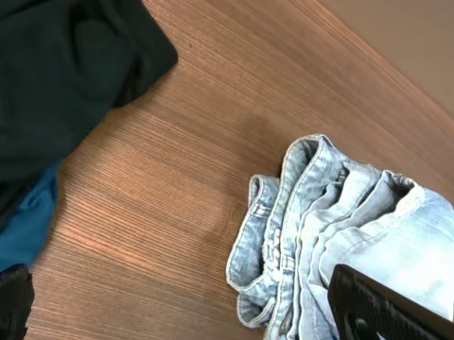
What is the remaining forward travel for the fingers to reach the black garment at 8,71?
12.4 cm from the fingertips.

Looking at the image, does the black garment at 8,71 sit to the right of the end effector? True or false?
false

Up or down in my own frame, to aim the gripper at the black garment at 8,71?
For pointing at the black garment at 8,71, the required vertical shift in the tool frame is up.

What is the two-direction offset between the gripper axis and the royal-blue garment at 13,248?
Shift 12.1 cm to the left and 7.4 cm down.

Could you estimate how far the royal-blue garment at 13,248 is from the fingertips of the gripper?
17.3 cm in a straight line.

